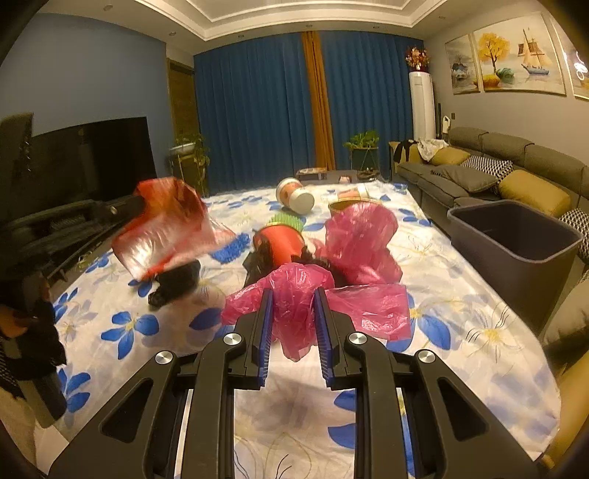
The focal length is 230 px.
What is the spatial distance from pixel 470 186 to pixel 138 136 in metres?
2.751

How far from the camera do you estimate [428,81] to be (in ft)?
7.072

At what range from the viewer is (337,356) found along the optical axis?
7.1cm

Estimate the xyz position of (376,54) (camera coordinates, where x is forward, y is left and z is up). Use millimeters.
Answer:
(2319, -1202, 2723)

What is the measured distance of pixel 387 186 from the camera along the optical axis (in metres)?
0.624

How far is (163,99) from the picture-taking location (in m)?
1.962

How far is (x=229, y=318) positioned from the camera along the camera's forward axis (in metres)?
0.127

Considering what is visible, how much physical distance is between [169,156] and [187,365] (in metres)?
2.611

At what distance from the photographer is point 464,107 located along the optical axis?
1856 mm

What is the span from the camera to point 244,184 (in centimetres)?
337.9

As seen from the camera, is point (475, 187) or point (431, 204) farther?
point (431, 204)

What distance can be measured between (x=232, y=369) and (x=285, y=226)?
0.266 m

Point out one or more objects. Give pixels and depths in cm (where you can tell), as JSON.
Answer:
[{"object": "flowered cloth", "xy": [460, 313], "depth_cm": 19.4}, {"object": "black bag", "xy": [177, 284], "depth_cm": 29.1}, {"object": "red wrapper", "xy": [169, 225], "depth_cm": 17.5}, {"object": "orange cup", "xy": [280, 243], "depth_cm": 27.8}, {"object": "grey bin", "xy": [515, 240]}]

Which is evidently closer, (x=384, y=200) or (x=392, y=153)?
(x=384, y=200)

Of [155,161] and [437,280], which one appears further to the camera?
[155,161]

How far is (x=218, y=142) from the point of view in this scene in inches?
121.82

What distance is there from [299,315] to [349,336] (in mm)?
42

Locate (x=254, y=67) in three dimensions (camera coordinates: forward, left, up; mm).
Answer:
(2553, 560, 2510)
